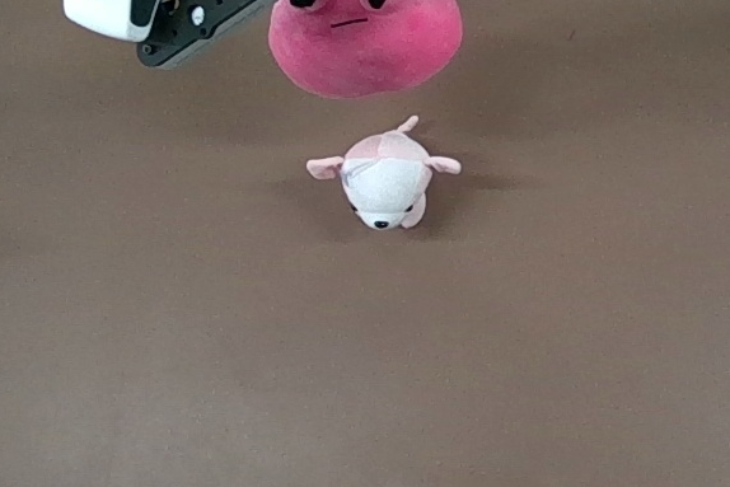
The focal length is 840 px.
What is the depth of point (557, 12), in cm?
120.9
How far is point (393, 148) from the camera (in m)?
0.954
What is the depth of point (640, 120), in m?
1.150
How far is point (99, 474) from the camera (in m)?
1.000
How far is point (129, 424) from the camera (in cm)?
101.8
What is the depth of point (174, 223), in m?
1.108
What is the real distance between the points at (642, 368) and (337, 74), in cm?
52.6
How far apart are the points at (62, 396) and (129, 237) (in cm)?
20.8
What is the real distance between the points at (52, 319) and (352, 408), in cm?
40.4
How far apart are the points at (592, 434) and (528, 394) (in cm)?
8.8
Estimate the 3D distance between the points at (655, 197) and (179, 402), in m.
0.654
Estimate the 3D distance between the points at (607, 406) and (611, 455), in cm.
5.6
